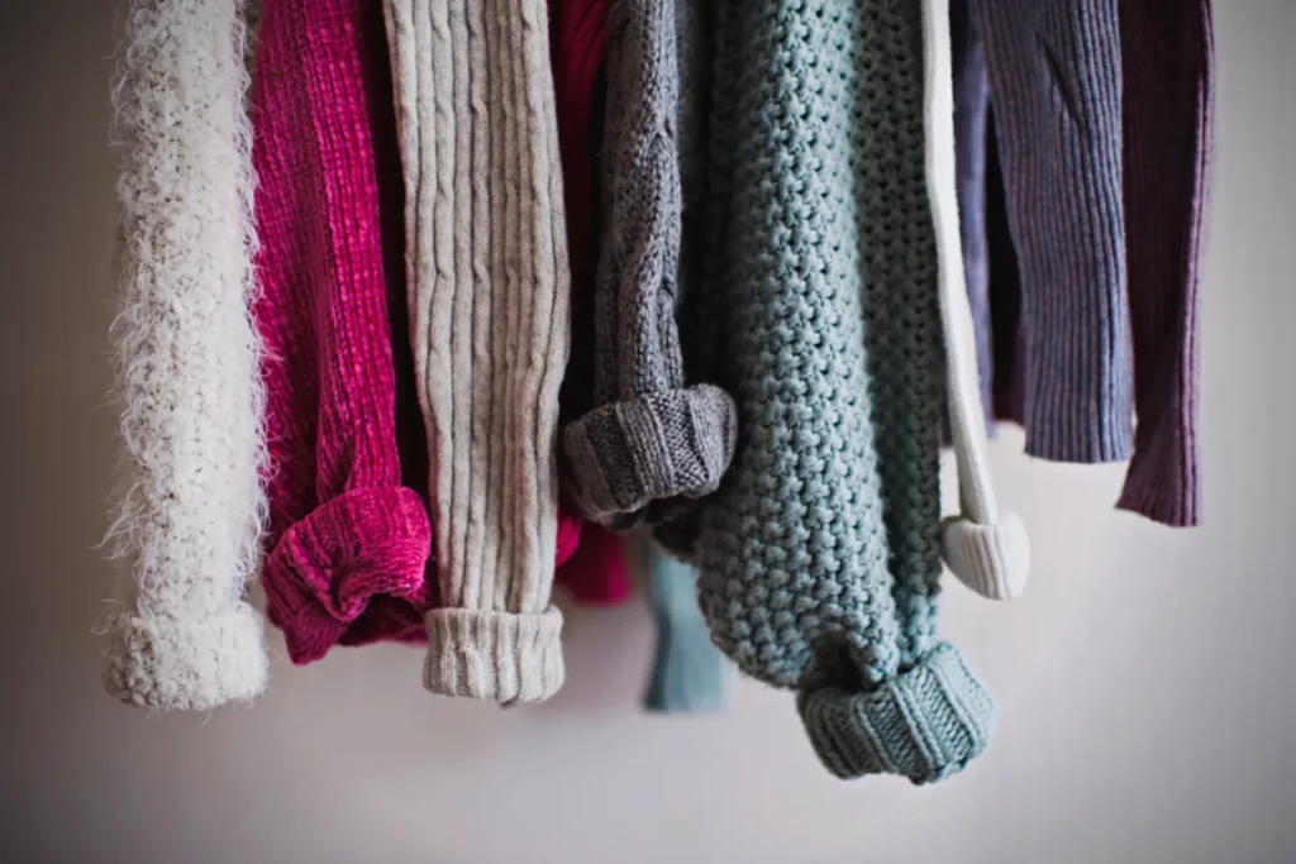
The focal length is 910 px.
**Question:** Wider than 8 inches? I mean the pink knit cuff at (352,573).
(A) Yes (B) No
**Answer:** B

**Question:** Please, the length of the cream ribbed cuff at (186,659)?
(A) 3.5 inches (B) 2.0 inches
**Answer:** A

**Question:** What is the longest measurement of the ribbed cuff at (904,720)?
(A) 4.4 inches (B) 7.4 inches (C) 12.4 inches
**Answer:** A

**Question:** In this picture, how far from the camera is the ribbed cuff at (904,720)?
(A) 21.2 inches (B) 34.9 inches
**Answer:** A

**Question:** Calculate the distance from the pink knit cuff at (352,573) to the cream ribbed cuff at (186,659).
(A) 3.8 inches (B) 5.7 inches (C) 8.6 inches
**Answer:** A

